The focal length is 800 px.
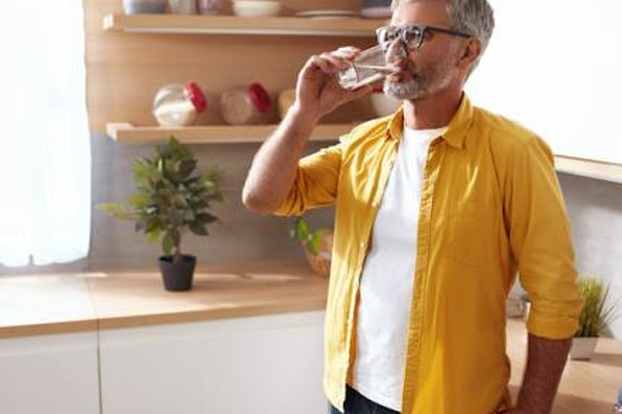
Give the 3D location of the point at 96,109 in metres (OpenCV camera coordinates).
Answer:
(-0.71, -0.32, 2.64)

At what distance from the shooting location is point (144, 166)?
2.44m

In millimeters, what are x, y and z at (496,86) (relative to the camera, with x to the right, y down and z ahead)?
(477, -310, 2093)

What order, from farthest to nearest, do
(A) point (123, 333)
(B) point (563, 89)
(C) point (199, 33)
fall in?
(C) point (199, 33) → (A) point (123, 333) → (B) point (563, 89)

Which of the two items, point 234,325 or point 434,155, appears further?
point 234,325

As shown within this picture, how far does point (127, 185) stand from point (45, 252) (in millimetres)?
351

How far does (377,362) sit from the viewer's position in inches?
62.1

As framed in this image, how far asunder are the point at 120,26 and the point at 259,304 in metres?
0.93

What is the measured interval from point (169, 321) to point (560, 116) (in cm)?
116

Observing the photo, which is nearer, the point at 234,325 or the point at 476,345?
the point at 476,345

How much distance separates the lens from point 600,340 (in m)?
2.15

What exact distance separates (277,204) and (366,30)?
1.07 meters

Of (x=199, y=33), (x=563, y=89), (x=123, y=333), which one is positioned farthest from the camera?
(x=199, y=33)

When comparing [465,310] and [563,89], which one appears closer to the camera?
[465,310]

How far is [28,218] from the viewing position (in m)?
2.56

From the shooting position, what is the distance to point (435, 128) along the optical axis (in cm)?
159

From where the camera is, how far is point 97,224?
272 centimetres

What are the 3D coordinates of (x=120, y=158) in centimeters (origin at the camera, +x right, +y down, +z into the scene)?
(-65, -16, 271)

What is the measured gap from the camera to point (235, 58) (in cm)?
276

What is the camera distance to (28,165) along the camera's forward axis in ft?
8.31

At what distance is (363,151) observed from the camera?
1.73m

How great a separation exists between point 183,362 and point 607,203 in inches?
48.6

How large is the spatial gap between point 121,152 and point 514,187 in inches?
63.1
